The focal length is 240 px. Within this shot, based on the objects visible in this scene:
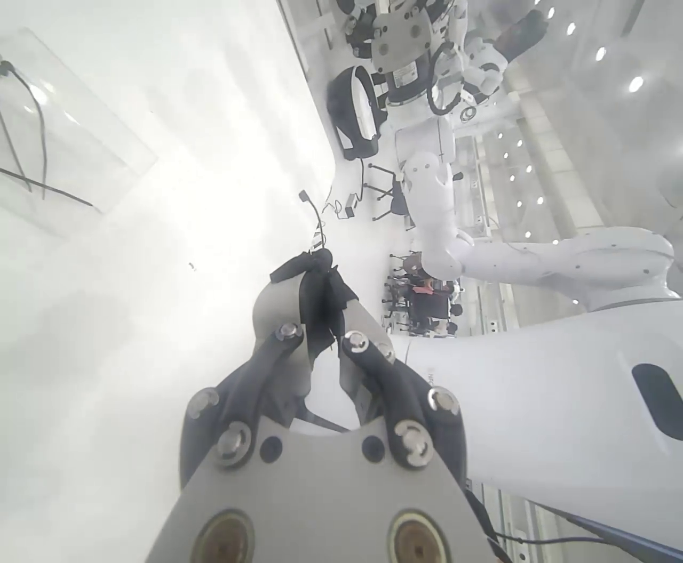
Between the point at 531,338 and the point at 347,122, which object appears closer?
the point at 531,338

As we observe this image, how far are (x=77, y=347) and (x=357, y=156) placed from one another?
8.790 feet

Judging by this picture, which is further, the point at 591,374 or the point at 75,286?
the point at 591,374

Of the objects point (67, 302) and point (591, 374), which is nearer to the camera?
point (67, 302)

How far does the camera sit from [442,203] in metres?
0.423

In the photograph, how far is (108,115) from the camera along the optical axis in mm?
223

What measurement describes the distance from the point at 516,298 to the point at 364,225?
105.23 inches

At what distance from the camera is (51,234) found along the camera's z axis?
189 mm

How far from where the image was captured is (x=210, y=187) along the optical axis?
32.1 cm

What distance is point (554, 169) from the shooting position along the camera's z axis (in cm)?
415.1

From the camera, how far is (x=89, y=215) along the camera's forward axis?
20.9 centimetres

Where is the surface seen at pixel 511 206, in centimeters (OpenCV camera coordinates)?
(334.9, -134.3, 434.4)

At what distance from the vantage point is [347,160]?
254.4cm

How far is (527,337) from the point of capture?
0.364m

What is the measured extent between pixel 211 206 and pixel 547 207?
217.51 inches

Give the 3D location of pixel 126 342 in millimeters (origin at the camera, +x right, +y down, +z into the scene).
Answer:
(-195, 61, 229)

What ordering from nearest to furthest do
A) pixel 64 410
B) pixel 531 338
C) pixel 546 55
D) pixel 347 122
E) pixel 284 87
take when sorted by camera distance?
pixel 64 410 < pixel 531 338 < pixel 284 87 < pixel 347 122 < pixel 546 55

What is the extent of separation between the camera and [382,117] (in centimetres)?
234.4

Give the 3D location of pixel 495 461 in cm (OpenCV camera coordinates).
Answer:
(22.2, 24.2, 31.6)

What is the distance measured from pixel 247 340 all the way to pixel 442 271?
1.385ft

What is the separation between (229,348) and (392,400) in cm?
31.6

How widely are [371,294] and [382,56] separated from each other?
314.9cm

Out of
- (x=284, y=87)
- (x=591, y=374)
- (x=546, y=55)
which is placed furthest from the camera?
(x=546, y=55)
